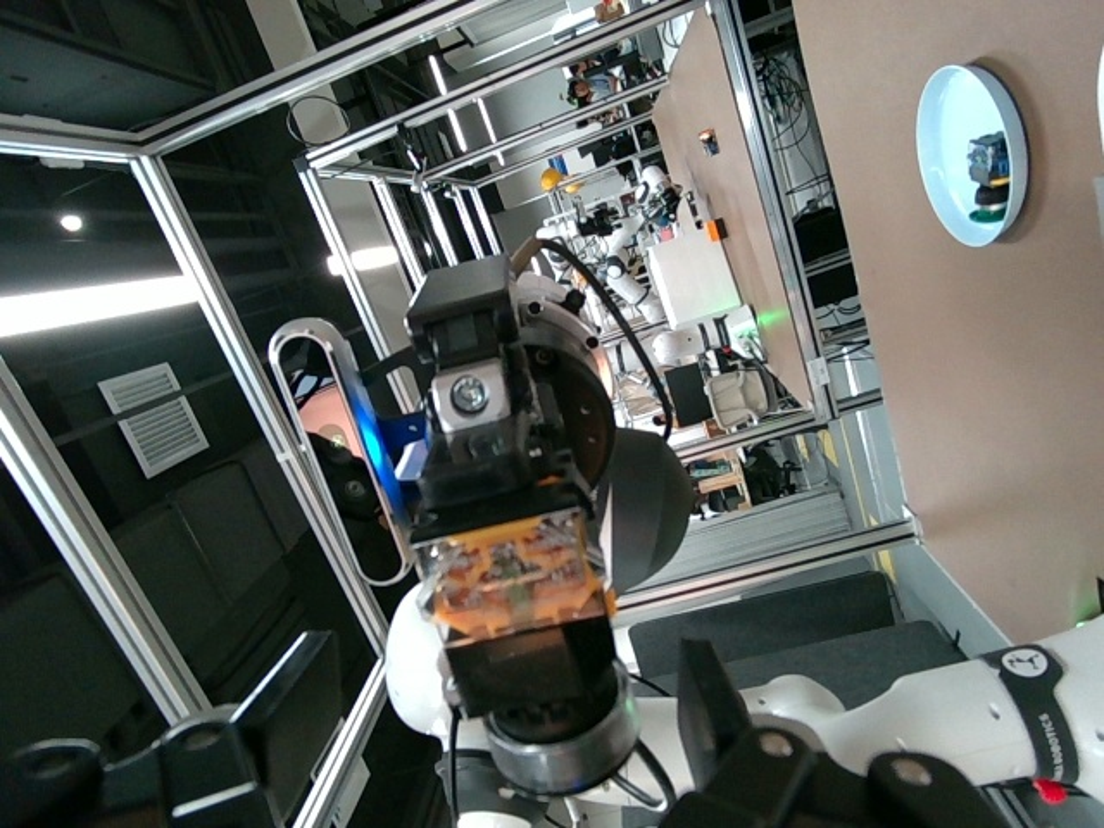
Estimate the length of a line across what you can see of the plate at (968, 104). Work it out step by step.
True span ≈ 18.0 cm
Opposite edges: (972, 66), (972, 245)
Span in the image = 245 − 66 = 179 px
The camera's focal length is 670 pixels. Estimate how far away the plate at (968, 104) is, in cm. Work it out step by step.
Depth = focal length × true span ÷ span in the image = 670 × 18.0 ÷ 179 = 67.4 cm
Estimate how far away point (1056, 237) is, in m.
0.606
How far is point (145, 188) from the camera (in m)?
1.210
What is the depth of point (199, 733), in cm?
10.9
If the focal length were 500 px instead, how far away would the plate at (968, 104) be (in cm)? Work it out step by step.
Depth = focal length × true span ÷ span in the image = 500 × 18.0 ÷ 179 = 50.3 cm
